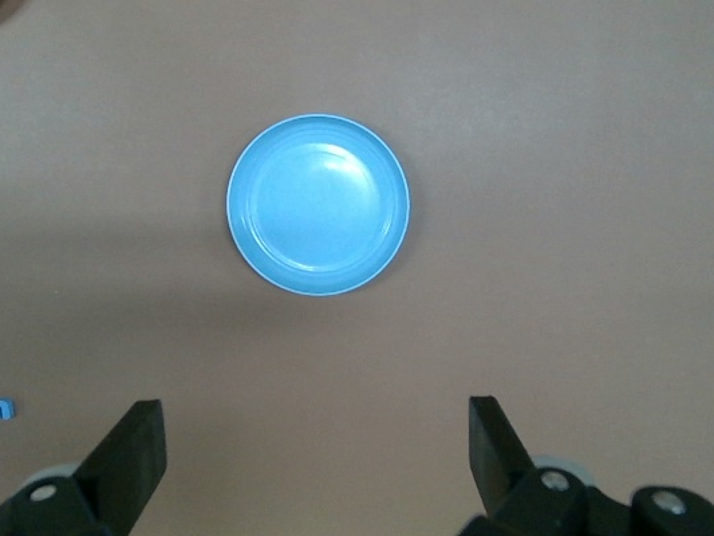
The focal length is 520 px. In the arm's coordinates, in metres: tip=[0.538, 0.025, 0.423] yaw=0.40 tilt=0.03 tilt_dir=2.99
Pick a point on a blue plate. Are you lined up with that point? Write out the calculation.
Blue plate: at (318, 204)
Going straight down, the gripper lands at: (350, 233)
Offset right in the picture: about -0.035 m
Offset up in the picture: about 0.033 m
Picture right, in the arm's axes = (cos(yaw), sin(yaw)) = (cos(0.40), sin(0.40)) = (0.921, 0.389)
Picture up, in the arm's axes = (-sin(yaw), cos(yaw)) = (-0.389, 0.921)
Move = offset right * picture right + offset up * picture up = -0.035 * (0.921, 0.389) + 0.033 * (-0.389, 0.921) = (-0.045, 0.017) m
Target = tip + move = (0.538, 0.025) + (-0.045, 0.017) = (0.493, 0.042) m
Distance to move = sqrt((-0.045)^2 + 0.017^2) = 0.048 m
Lined up (within 0.02 m)? 0.048 >= 0.02, so no
